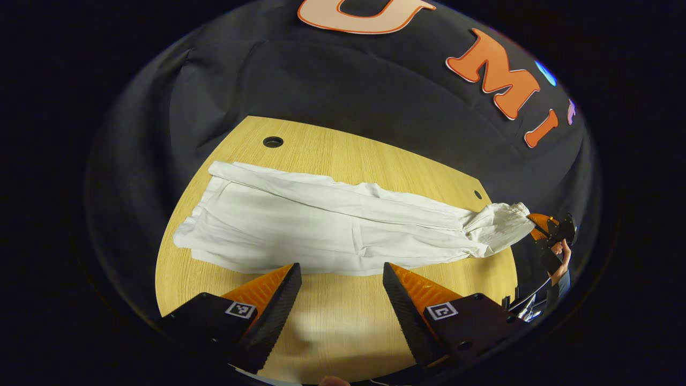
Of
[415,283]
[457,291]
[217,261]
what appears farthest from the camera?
[457,291]

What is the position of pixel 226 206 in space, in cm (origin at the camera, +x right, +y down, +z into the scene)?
(-21.5, 2.2, 26.8)

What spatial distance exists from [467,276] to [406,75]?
63.4cm

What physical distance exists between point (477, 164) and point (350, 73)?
2.302ft

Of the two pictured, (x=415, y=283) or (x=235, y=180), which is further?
(x=235, y=180)

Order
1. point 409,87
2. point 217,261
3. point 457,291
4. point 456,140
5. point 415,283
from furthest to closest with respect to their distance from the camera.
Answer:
1. point 456,140
2. point 409,87
3. point 457,291
4. point 217,261
5. point 415,283

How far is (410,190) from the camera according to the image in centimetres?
47.9

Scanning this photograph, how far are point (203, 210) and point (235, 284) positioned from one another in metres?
0.16

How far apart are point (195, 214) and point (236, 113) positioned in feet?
1.29

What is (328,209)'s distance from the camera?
13.30 inches

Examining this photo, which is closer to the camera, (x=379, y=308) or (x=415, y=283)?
(x=415, y=283)

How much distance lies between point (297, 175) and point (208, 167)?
8.83 inches

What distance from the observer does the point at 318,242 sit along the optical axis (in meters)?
0.29

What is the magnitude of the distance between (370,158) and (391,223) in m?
0.25

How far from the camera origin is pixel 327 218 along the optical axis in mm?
327

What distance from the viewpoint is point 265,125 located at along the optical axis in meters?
0.47

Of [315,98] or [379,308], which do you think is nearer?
[379,308]

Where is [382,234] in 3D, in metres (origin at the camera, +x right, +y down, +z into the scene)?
(0.083, 0.088, 0.334)

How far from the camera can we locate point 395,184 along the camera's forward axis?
472mm

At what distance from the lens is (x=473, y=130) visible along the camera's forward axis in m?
0.43

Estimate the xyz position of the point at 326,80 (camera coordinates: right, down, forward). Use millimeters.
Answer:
(-43, -362, 370)

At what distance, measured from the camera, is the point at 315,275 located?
249mm

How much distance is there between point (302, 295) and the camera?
220 millimetres
